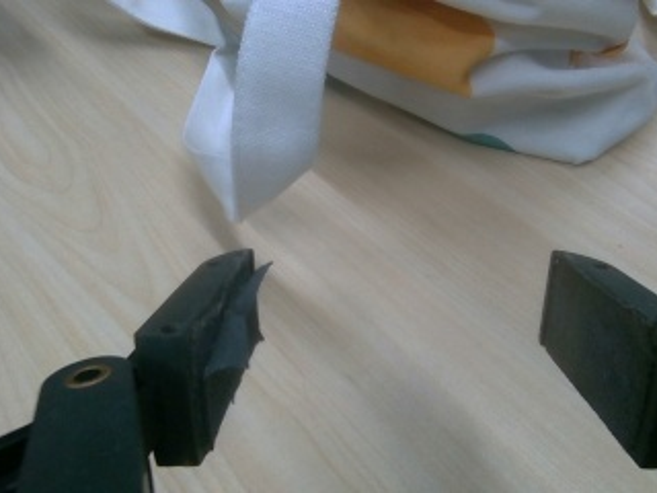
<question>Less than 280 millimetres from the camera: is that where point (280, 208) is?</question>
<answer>yes</answer>
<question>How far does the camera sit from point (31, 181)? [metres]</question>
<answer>Point (31, 181) sits about 0.208 metres away.</answer>
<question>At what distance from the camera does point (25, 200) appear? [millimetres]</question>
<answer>About 201 millimetres.</answer>
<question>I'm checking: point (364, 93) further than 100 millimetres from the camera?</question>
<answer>yes</answer>
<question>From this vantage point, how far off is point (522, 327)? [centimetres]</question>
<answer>About 14.7 centimetres from the camera.</answer>
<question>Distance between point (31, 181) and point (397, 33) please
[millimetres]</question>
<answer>Around 171 millimetres.</answer>
